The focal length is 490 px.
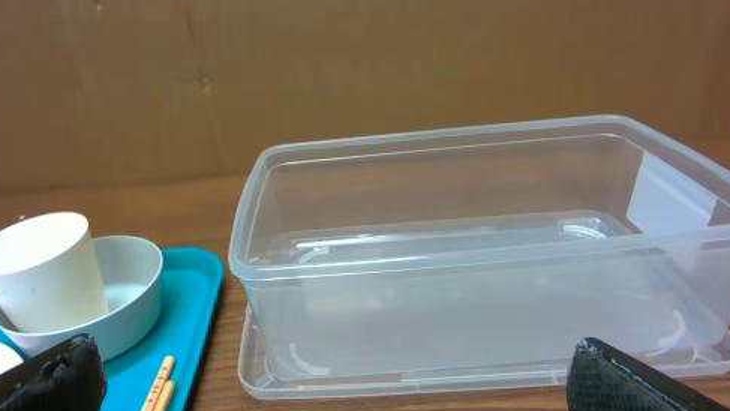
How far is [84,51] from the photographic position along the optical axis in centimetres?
55.1

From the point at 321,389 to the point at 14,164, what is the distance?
0.561m

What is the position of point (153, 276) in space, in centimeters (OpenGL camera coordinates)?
(-17.5, -5.9, -39.4)

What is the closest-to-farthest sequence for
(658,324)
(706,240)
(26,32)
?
(706,240) → (658,324) → (26,32)

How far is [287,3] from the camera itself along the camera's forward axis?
1.772 ft

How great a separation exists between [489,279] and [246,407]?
175 mm

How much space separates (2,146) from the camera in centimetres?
60.4

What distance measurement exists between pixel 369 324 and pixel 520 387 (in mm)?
106

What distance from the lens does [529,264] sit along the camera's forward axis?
0.276 meters

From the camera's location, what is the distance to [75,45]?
1.795 feet

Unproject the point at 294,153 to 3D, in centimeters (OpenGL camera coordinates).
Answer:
(-6.1, 4.5, -41.5)

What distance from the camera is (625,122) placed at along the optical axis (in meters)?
0.415

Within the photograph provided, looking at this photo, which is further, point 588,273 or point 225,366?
point 225,366

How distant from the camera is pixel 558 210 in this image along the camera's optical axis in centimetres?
47.3

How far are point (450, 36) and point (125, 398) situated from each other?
48.7 cm

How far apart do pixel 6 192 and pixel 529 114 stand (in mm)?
708

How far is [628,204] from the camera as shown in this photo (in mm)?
426

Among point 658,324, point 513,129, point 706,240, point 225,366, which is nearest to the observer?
point 706,240

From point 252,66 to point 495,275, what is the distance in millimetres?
414

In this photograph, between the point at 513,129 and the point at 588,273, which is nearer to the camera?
the point at 588,273

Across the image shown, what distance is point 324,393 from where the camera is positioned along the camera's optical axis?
31.8 cm

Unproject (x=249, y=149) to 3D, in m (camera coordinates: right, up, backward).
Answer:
(-0.151, 0.074, -0.624)

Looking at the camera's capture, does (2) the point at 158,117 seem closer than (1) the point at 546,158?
No
